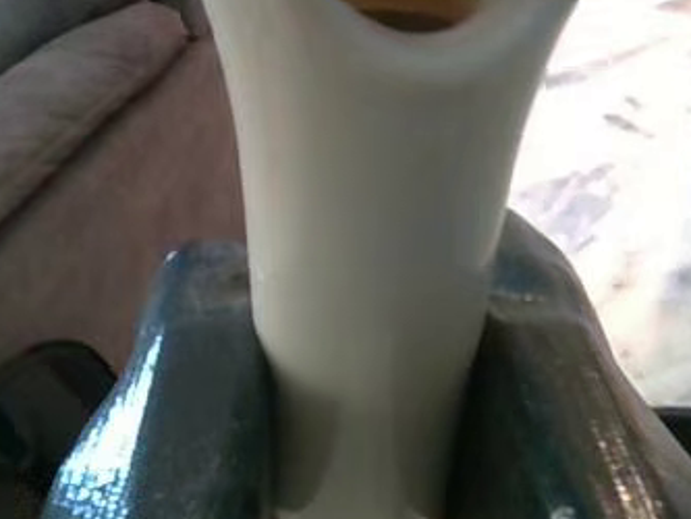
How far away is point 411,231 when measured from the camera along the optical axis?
6.2 centimetres

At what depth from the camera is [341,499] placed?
3.23 inches

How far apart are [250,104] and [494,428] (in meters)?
0.033

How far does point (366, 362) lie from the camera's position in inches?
2.73

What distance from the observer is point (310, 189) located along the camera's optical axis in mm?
61

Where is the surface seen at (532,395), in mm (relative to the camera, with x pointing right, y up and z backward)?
(14, -11, -68)

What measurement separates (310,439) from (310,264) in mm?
20

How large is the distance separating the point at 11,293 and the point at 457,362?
2.790ft

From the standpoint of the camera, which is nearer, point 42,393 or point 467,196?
point 467,196

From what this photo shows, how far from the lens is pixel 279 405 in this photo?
76 mm

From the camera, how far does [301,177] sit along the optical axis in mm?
61

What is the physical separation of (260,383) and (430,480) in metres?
0.022

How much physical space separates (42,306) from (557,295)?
0.867m

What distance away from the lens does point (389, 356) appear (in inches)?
2.72

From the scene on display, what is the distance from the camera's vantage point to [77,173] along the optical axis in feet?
2.969

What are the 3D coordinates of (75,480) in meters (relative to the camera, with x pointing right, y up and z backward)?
(-0.020, -0.016, -0.060)

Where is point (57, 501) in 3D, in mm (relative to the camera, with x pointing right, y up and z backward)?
(-21, -18, -61)

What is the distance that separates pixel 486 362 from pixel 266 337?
0.019 metres

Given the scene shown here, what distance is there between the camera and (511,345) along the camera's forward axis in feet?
0.238

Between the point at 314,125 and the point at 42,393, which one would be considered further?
the point at 42,393
